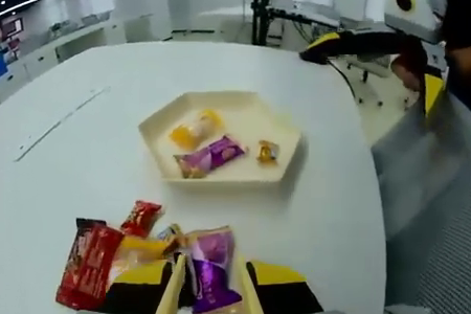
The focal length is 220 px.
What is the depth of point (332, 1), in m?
2.722
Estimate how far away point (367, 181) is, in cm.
23.8
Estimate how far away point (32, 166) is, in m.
0.293
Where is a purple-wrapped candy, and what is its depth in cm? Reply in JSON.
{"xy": [195, 165], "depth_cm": 24.7}
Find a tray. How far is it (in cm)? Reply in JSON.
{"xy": [250, 121], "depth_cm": 32.9}
